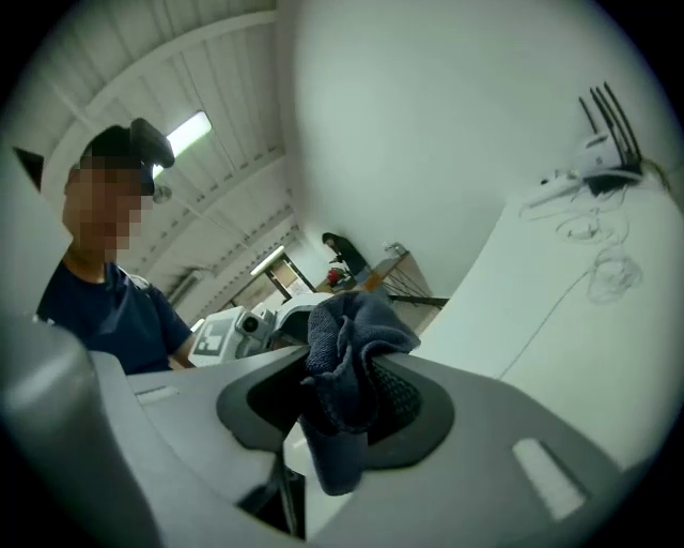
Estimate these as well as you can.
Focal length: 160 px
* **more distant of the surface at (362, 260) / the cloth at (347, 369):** The surface at (362, 260)
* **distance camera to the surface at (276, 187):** 2.92 metres
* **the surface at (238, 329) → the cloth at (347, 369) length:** 0.13 metres
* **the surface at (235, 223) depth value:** 2.89 metres
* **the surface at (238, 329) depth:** 0.16 metres
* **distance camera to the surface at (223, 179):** 1.84 metres
